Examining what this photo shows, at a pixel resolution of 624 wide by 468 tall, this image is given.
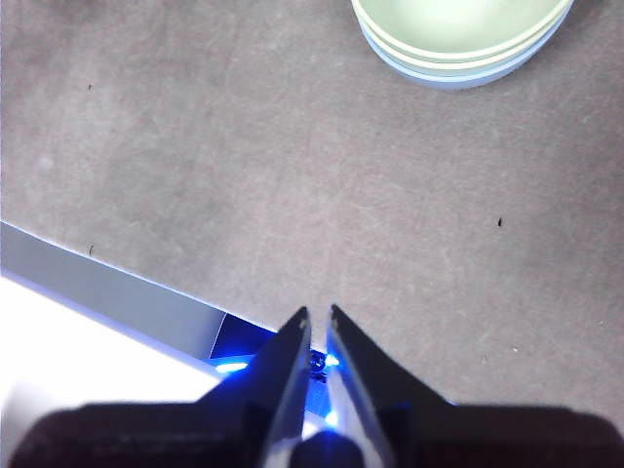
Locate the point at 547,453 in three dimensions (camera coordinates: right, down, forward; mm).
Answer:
(27, 27, 53)

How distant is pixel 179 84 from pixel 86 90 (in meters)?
0.104

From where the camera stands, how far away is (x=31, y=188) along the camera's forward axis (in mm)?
431

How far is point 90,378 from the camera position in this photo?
1.284ft

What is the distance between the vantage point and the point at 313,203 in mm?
347

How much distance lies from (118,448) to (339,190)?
299 mm

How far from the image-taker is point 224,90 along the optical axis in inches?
15.06

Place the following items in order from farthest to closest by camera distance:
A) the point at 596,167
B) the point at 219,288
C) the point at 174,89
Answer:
the point at 174,89 > the point at 219,288 > the point at 596,167

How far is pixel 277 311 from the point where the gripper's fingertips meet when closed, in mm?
216

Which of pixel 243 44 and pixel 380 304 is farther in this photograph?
pixel 243 44

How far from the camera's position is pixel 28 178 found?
0.434 metres

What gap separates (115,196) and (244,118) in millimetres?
140

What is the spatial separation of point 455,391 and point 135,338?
268 mm

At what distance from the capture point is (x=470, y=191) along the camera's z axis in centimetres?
31.4

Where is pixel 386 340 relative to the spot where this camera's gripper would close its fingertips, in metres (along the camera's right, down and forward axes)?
(0.048, 0.052, 0.184)

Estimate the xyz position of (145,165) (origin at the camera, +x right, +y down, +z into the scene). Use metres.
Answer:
(-0.156, -0.061, 0.396)

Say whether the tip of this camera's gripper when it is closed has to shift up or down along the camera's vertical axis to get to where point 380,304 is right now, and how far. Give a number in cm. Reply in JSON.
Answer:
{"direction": "down", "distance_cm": 2.7}

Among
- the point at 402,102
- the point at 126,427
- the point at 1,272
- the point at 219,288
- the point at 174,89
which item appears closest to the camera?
the point at 126,427

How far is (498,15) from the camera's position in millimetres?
322

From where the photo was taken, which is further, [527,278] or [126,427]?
[527,278]

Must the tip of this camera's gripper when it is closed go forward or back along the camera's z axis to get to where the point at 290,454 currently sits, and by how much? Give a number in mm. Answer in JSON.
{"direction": "back", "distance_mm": 50}

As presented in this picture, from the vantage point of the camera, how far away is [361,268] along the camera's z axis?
33.0 centimetres

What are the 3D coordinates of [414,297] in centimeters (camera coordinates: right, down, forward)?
(6.8, 4.7, 31.6)

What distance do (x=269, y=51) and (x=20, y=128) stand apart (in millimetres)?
272

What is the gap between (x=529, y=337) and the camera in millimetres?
292

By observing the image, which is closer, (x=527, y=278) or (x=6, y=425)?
(x=527, y=278)
